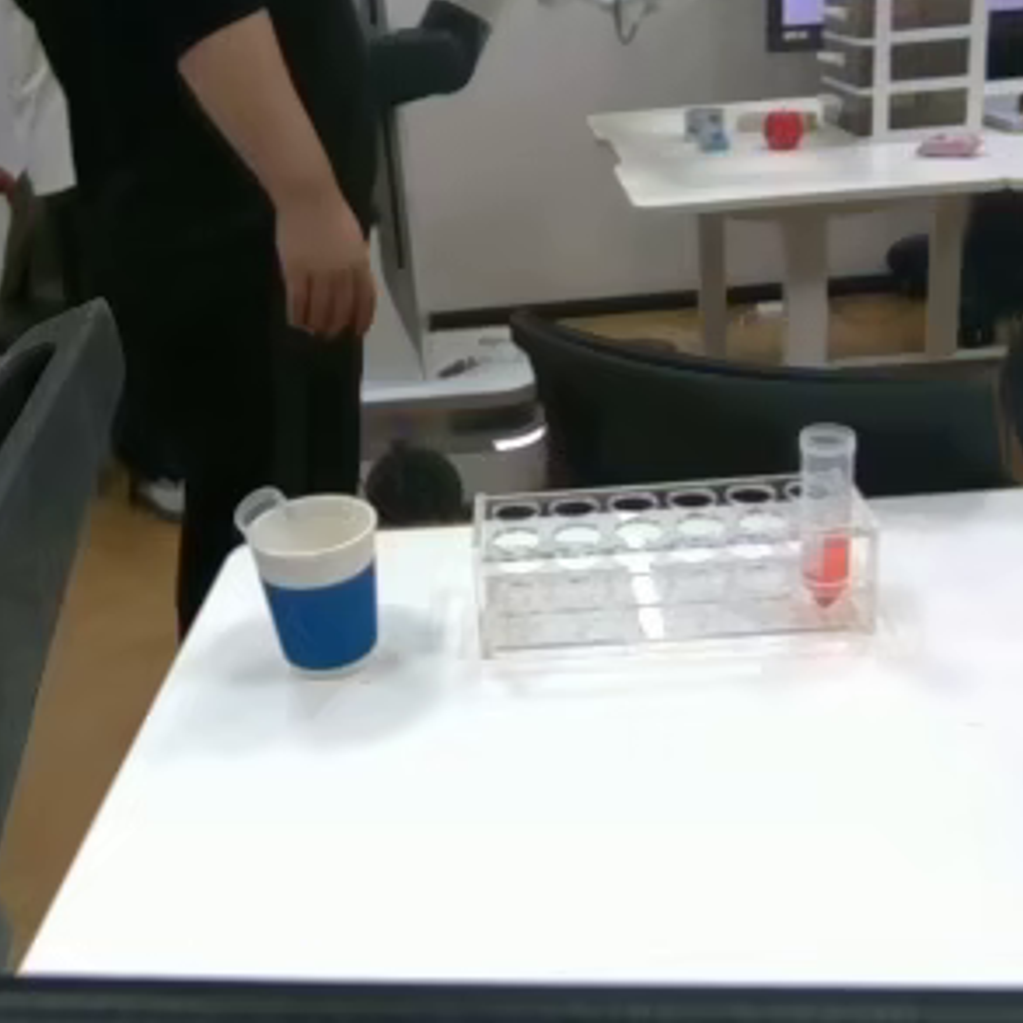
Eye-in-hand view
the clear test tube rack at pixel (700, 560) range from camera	68.0 centimeters
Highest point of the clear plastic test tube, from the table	11.9 centimeters
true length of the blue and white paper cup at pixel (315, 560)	10.2 centimeters
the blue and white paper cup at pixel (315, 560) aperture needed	6.7 centimeters
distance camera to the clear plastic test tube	63.5 centimeters
